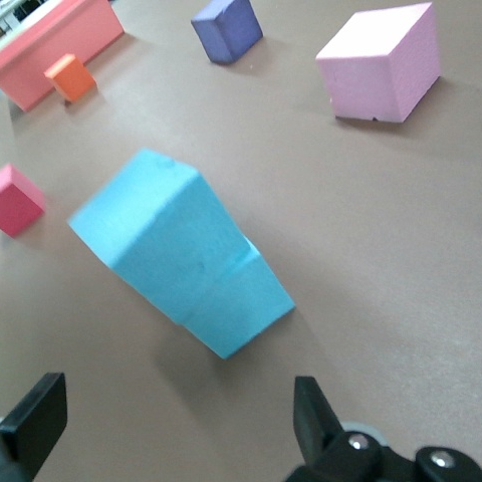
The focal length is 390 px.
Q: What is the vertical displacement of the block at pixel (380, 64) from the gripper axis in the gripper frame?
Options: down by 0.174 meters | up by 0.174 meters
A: up by 0.174 meters
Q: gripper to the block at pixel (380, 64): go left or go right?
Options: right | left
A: right
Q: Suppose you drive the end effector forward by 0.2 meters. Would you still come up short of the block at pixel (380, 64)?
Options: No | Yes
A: No
